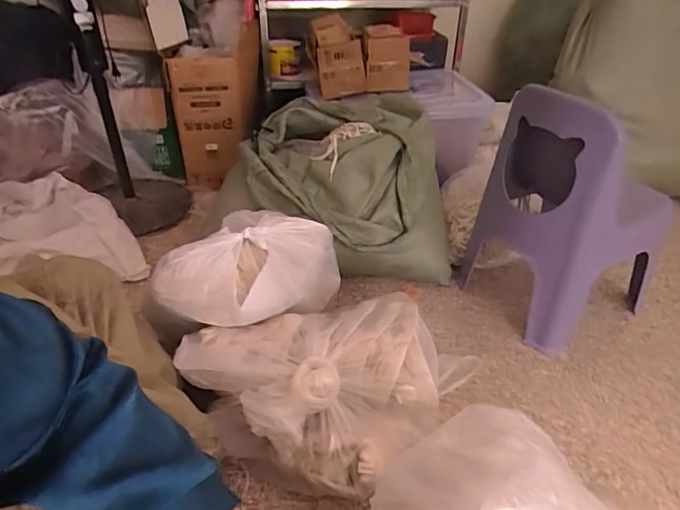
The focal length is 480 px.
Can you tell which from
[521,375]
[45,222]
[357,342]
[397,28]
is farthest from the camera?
[45,222]

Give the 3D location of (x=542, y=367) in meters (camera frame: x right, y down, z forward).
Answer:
(0.466, 0.260, 1.094)

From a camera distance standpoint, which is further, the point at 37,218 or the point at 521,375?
the point at 37,218

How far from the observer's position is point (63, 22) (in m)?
1.58

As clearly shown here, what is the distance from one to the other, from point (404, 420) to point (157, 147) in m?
1.48

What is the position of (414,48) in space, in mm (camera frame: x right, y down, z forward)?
(235, -650, 1500)

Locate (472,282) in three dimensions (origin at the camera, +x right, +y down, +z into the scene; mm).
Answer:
(370, 78, 1326)

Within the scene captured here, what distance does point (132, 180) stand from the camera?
1.84 meters

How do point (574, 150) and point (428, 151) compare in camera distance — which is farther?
point (428, 151)

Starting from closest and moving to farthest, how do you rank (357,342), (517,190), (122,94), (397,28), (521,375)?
(357,342) < (521,375) < (517,190) < (397,28) < (122,94)

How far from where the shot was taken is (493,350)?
1.15 m

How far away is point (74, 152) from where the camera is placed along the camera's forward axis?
1.73 metres

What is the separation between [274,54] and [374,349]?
4.344ft

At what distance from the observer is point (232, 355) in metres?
0.86

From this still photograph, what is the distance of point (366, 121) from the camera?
4.178 ft

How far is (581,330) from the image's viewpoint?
1182mm

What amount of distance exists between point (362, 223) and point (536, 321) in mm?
488

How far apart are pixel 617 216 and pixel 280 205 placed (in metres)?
0.80

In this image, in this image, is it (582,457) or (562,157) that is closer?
(582,457)

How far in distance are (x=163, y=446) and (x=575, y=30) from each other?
5.566ft

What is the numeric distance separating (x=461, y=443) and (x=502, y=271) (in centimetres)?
85.8

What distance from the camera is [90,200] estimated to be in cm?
151.9

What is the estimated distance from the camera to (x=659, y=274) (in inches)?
53.13
